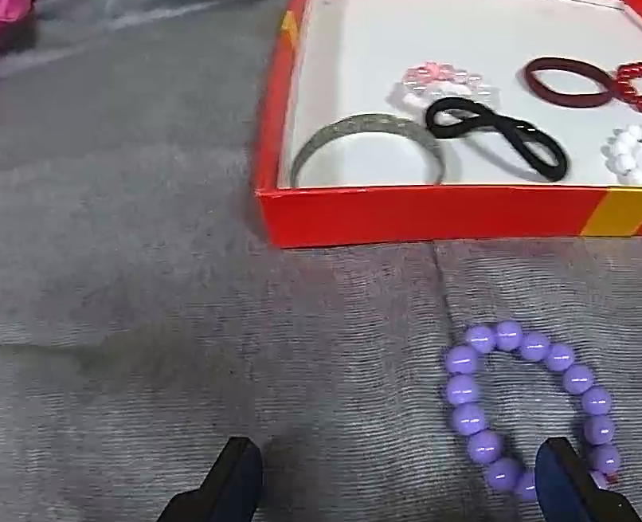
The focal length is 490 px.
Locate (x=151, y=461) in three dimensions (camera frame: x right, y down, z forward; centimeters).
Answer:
(-5.2, 5.7, 13.0)

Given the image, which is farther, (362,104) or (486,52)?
(486,52)

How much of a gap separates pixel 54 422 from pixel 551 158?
0.730 feet

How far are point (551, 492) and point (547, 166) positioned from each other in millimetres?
137

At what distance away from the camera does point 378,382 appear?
14.2 cm

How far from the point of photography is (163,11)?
38.5cm

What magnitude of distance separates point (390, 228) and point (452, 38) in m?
0.166

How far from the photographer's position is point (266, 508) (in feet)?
0.395

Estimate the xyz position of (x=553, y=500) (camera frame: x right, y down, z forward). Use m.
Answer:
(0.051, 0.053, 0.091)

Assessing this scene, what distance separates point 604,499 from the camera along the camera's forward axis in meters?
0.075

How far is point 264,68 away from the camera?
276 millimetres

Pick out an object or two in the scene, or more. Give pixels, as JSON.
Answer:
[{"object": "purple bracelet", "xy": [522, 405]}]

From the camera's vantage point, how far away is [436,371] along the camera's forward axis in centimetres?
14.2

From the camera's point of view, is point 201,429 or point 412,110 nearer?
point 201,429

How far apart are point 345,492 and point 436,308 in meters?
0.067

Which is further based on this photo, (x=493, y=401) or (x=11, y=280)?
(x=11, y=280)

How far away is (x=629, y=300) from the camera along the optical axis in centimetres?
15.1

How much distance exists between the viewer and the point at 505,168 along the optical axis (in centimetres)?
19.5
